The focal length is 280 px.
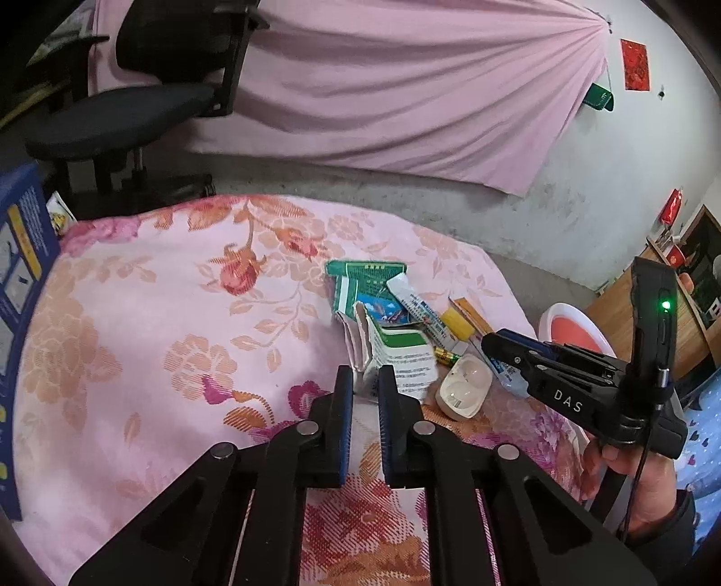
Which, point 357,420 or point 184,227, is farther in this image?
point 184,227

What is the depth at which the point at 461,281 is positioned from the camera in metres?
0.262

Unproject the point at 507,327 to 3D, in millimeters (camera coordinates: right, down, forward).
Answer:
(140, 22, 240)

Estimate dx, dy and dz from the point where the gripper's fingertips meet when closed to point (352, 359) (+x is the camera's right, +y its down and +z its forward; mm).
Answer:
(-4, -8, 4)

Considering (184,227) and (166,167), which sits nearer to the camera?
(184,227)

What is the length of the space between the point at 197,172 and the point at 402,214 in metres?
0.897

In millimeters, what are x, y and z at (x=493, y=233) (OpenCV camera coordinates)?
(715, -385, 1343)

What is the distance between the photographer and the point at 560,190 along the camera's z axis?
1123 mm

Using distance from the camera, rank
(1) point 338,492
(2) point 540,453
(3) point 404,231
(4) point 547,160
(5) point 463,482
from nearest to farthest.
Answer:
(5) point 463,482 → (1) point 338,492 → (2) point 540,453 → (3) point 404,231 → (4) point 547,160

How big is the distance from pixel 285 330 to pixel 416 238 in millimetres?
179

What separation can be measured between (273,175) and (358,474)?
3.490 ft

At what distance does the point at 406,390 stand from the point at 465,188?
3.909 feet

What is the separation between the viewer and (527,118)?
0.761 metres

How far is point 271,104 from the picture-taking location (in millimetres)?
658

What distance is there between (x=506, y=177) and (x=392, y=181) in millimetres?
505

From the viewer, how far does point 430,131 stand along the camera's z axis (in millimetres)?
815

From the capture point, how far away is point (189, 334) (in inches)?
4.70

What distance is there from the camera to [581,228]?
1360mm

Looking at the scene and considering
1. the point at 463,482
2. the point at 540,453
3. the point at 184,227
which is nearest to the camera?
the point at 463,482

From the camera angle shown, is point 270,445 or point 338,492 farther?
point 338,492

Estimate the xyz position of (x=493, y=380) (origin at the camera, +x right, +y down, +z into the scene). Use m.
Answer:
(0.099, 0.057, 0.186)

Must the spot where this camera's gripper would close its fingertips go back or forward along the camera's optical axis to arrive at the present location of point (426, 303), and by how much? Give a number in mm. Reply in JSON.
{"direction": "forward", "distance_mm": 98}

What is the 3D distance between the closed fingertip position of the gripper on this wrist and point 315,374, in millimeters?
24

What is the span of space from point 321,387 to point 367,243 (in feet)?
0.476

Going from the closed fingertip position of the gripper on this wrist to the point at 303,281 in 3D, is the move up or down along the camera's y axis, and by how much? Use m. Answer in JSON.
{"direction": "up", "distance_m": 0.050}

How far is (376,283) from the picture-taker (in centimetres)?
20.7

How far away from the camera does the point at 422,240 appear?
0.905 ft
